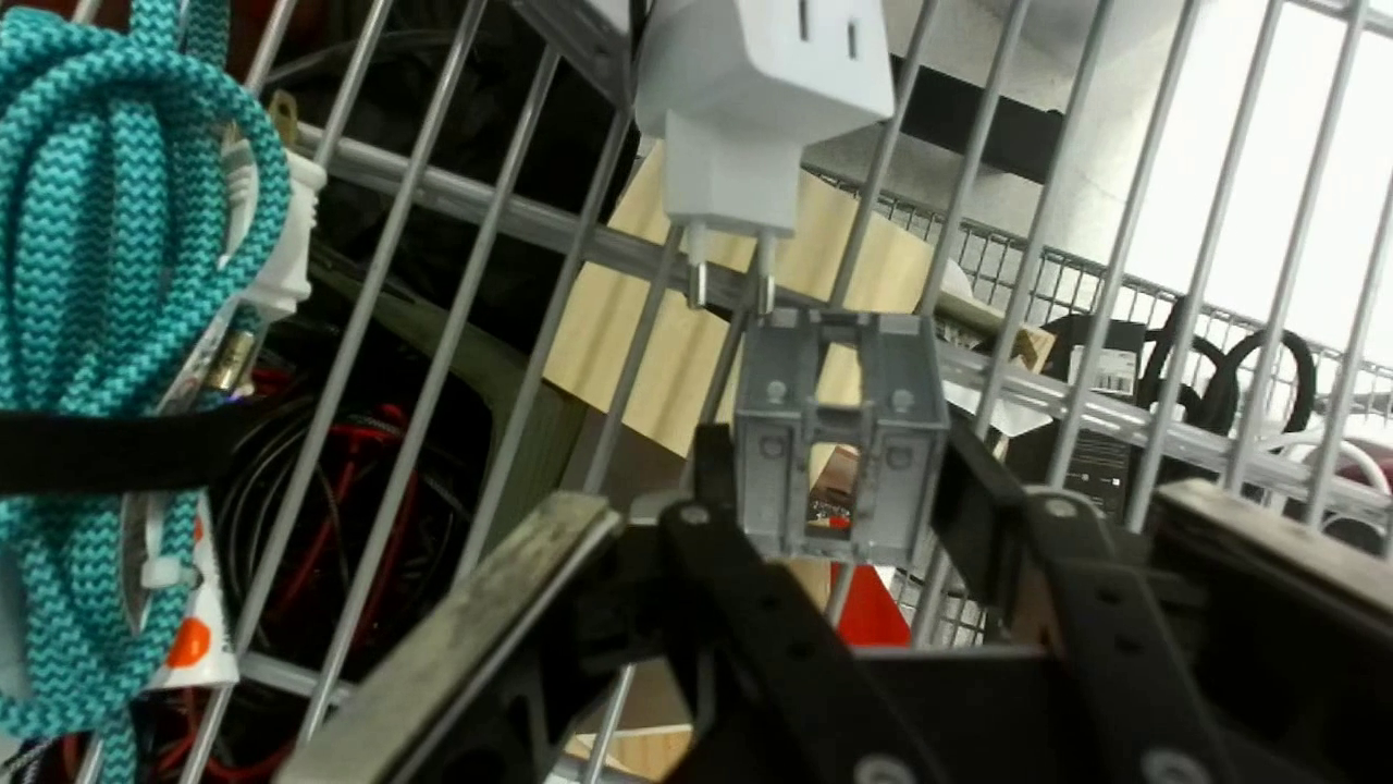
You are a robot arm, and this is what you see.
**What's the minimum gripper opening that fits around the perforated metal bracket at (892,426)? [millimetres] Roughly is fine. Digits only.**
42

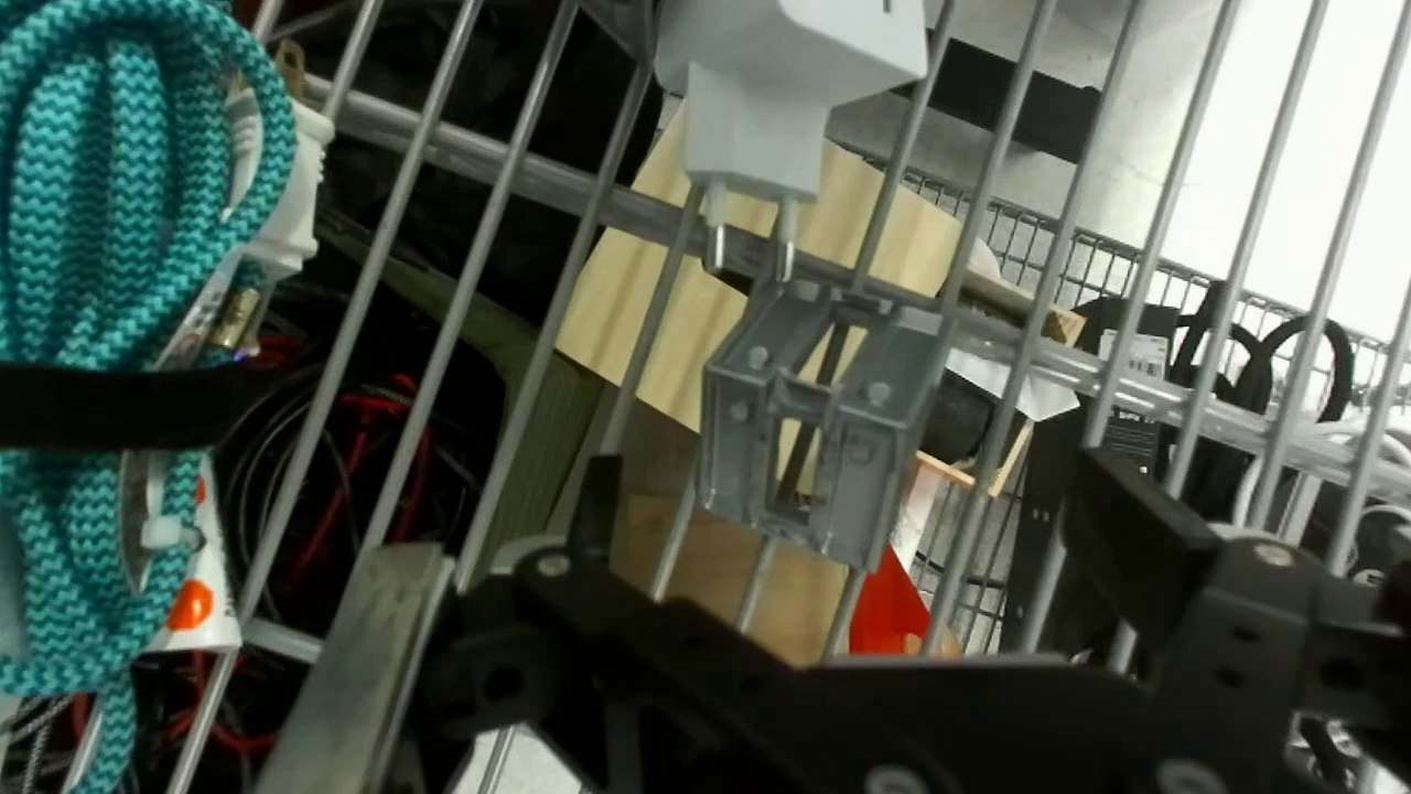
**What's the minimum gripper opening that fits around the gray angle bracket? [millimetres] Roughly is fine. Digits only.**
46

